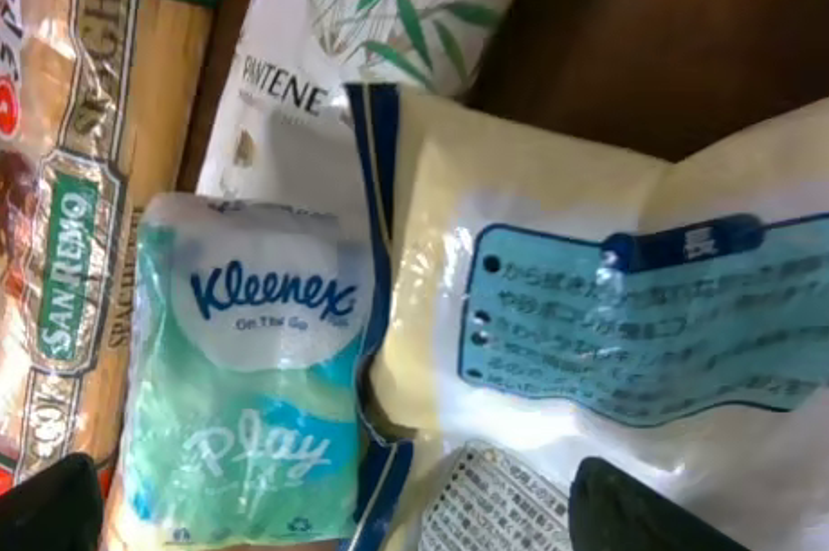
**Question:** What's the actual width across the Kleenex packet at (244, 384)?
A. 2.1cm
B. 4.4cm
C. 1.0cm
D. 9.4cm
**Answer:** B

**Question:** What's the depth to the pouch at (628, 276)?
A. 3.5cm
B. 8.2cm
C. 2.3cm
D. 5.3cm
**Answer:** B

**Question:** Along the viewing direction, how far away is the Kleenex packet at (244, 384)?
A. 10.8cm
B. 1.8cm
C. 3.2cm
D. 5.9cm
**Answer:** A

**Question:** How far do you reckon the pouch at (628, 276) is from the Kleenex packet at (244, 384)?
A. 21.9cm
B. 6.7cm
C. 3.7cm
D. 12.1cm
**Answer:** B

